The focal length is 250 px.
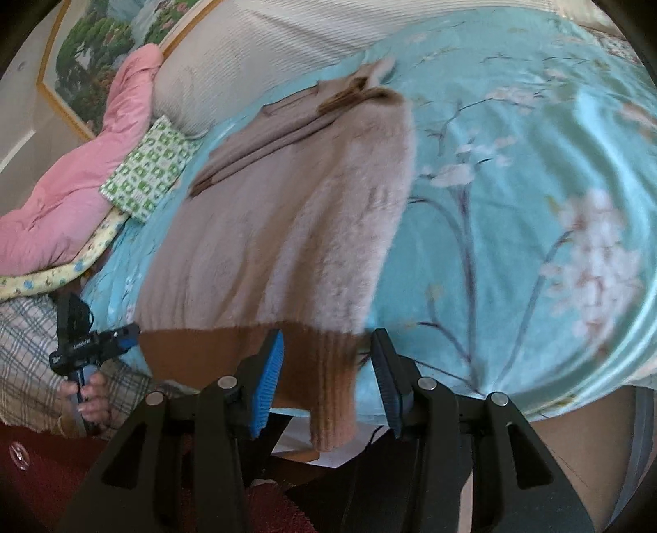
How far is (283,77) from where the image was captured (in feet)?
1.84

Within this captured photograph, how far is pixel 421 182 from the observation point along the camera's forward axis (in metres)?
0.14

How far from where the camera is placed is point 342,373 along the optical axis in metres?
0.11

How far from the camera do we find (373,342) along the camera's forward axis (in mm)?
104

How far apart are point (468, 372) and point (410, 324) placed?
3.4cm

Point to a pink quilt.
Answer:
(74, 189)

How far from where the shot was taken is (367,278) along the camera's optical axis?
0.389 ft

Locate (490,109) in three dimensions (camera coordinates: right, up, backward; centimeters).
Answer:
(12.3, 12.2, -13.2)

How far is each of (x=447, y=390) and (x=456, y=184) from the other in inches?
4.10

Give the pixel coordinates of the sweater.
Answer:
(287, 229)

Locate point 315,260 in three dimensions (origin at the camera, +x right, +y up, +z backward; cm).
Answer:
(-0.6, 0.6, -13.5)

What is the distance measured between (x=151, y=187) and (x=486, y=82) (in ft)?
2.82

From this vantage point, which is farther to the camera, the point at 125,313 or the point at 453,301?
the point at 125,313

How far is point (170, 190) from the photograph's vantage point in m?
0.67

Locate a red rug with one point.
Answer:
(51, 485)

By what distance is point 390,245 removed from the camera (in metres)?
0.13

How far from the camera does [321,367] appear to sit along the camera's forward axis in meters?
0.12

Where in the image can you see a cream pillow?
(287,44)

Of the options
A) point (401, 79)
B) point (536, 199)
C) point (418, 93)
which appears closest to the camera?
point (536, 199)

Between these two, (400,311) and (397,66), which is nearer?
(400,311)

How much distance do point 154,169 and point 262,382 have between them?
0.85m

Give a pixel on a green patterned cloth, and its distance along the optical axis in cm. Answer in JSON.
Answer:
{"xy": [148, 172], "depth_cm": 61.9}
